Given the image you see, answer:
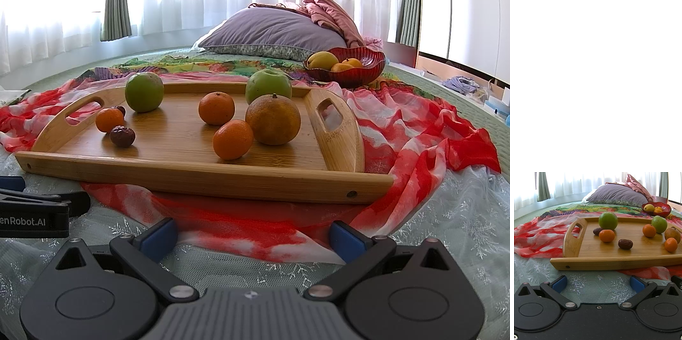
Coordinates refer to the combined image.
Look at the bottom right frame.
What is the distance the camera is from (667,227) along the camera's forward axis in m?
0.285

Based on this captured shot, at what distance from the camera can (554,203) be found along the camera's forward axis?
1460 millimetres

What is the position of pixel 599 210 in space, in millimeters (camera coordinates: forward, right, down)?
(525, 6, -269)

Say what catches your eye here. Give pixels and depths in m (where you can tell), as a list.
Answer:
- wooden tray (612, 261): 0.146 m
- red bowl (663, 209)
- purple pillow (617, 196): 0.810 m

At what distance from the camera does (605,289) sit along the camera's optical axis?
13.1 centimetres

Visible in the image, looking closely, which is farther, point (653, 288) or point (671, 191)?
point (671, 191)

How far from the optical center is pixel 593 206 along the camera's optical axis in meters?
0.643

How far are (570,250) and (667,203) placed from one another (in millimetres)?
1915

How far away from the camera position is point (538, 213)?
0.856 metres

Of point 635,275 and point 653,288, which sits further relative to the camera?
point 635,275

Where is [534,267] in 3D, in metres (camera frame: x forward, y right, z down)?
(0.164, -0.129, 0.025)

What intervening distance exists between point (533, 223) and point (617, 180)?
148.4 centimetres

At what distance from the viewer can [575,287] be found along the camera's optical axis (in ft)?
0.441

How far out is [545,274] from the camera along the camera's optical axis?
0.152m

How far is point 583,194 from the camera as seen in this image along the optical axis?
54.80 inches

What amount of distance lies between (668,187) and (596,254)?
191.7 centimetres

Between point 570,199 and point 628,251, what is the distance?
1.677 m

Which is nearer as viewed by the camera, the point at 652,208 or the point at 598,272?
the point at 598,272
